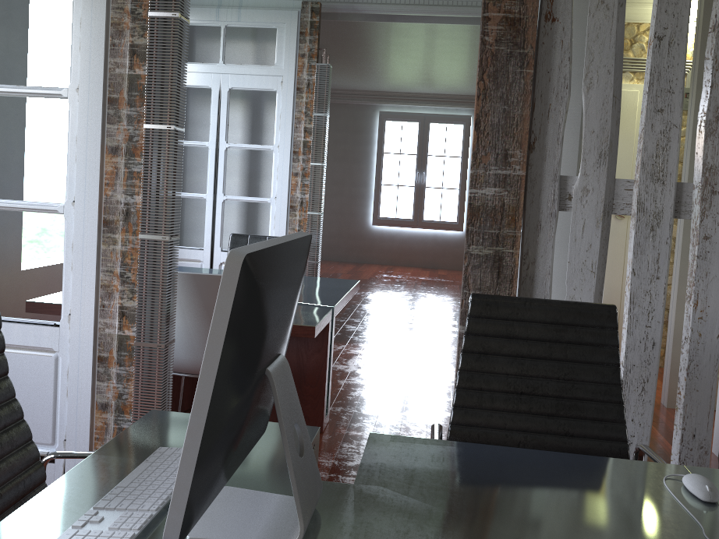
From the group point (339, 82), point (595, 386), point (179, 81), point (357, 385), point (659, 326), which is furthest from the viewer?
point (339, 82)

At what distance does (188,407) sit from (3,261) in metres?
1.59

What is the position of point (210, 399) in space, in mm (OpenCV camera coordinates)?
(-199, 174, 931)

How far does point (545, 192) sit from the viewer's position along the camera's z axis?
89.7 inches

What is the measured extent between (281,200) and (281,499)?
448 centimetres

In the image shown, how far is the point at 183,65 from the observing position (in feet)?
8.11

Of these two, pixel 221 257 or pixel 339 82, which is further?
pixel 339 82

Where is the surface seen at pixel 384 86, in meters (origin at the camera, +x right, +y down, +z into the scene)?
(0.40, -3.00, 11.18)

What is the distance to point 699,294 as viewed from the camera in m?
2.26

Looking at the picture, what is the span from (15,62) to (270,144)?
11.3ft

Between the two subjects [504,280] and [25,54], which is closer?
[504,280]

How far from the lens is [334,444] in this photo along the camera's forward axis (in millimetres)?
3577

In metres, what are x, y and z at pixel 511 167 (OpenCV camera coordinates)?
(0.50, -0.33, 2.24)

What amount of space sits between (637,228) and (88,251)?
194 cm

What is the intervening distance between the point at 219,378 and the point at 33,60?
212 cm

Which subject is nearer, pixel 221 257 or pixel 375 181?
pixel 221 257

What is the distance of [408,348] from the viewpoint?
5828mm

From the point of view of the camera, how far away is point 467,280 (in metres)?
2.30

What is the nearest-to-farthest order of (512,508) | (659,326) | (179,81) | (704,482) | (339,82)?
(512,508) → (704,482) → (659,326) → (179,81) → (339,82)

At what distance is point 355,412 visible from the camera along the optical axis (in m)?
4.10

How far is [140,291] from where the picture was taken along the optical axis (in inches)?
100

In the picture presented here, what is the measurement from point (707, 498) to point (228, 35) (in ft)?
17.9

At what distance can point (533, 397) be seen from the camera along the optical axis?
77.7 inches
